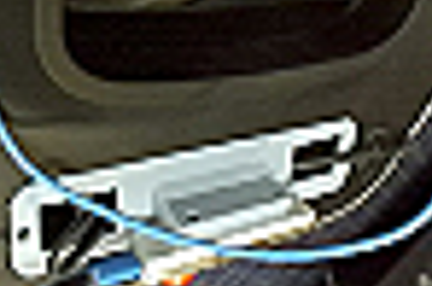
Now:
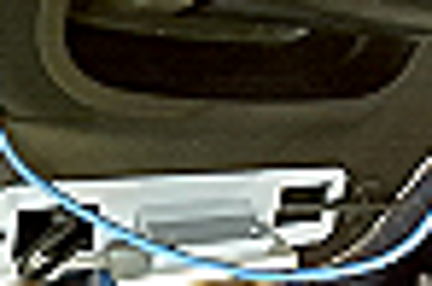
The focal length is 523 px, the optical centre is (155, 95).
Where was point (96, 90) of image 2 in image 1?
[100, 86]
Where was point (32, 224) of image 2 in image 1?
[56, 215]
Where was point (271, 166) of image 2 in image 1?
[281, 127]
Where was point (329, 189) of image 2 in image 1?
[340, 141]
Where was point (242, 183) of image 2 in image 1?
[254, 148]
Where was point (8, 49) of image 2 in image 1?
[6, 55]
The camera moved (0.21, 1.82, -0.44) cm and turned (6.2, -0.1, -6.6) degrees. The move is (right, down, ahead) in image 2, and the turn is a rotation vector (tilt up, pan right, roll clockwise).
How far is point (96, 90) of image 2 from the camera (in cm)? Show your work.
In image 1: (100, 86)
Lens distortion: small
Without the rotation = (100, 86) rotated by (-6.2, 0.1, 6.6) degrees = (99, 136)
Parallax in y = 136 - 90 = 46 px
Pixels from centre = 136 - 95 = 41 px
Depth = (focal length × move down - pixels from centre × move ahead) / parallax = (523 × 1.82 - 41 × (-0.44)) / 46 = (951.86 - (-18.04)) / 46 = 969.9 / 46 = 21.1 cm
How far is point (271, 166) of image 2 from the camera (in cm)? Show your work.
In image 1: (281, 127)
Lens distortion: small
Without the rotation = (281, 127) rotated by (-6.2, 0.1, 6.6) degrees = (276, 199)
Parallax in y = 199 - 166 = 33 px
Pixels from centre = 199 - 95 = 104 px
Depth = (focal length × move down - pixels from centre × move ahead) / parallax = (523 × 1.82 - 104 × (-0.44)) / 33 = (951.86 - (-45.76)) / 33 = 997.62 / 33 = 30.2 cm
